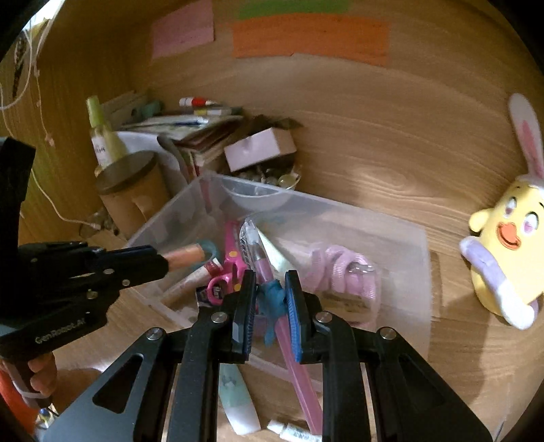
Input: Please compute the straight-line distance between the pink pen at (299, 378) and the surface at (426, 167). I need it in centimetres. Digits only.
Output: 28.2
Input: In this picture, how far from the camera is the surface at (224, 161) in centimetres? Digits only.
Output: 26.6
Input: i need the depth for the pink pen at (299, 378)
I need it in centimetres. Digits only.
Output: 8.7
